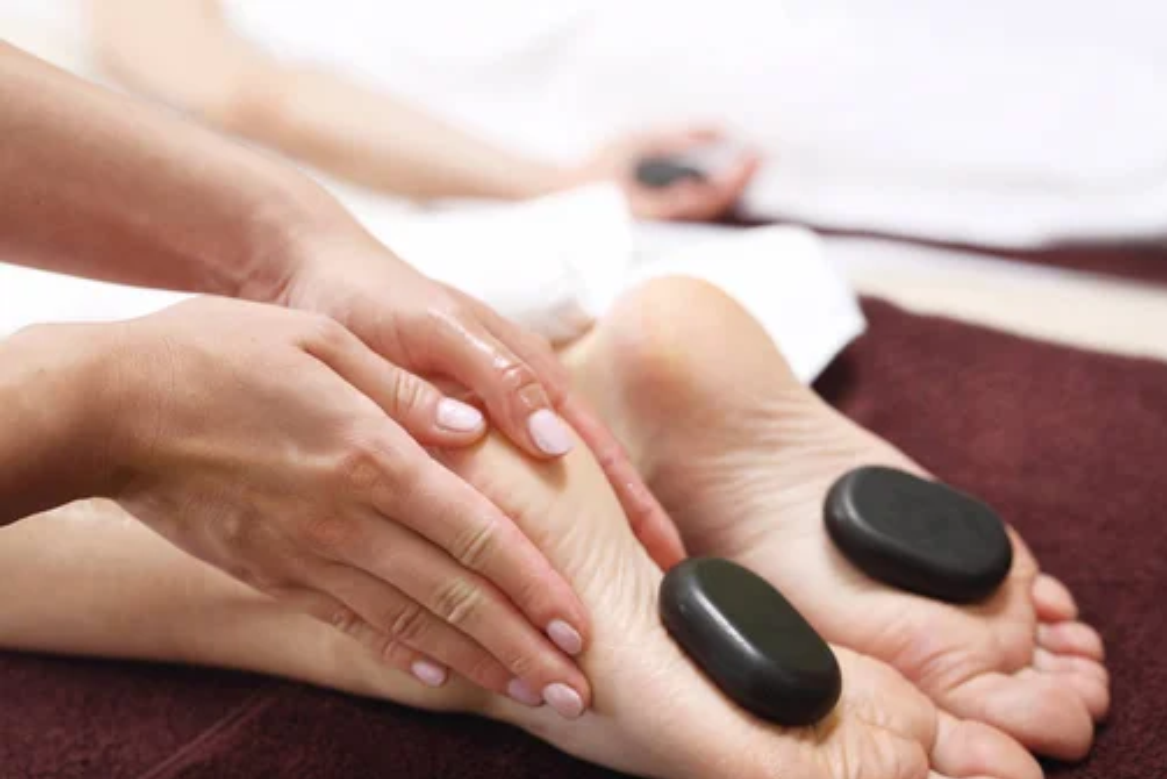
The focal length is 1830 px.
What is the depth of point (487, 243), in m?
0.701
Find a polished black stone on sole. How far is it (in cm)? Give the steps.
Position in the image: (749, 640)
Edges: (670, 570), (831, 710)
Size in pixels = √((831 − 670)² + (710 − 570)²) = 213 px
True size ≈ 6.7 cm
Depth = focal length × true size / size in pixels = 1830 × 6.7 / 213 = 57.6 cm
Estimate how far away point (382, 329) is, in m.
0.593
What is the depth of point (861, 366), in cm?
76.6
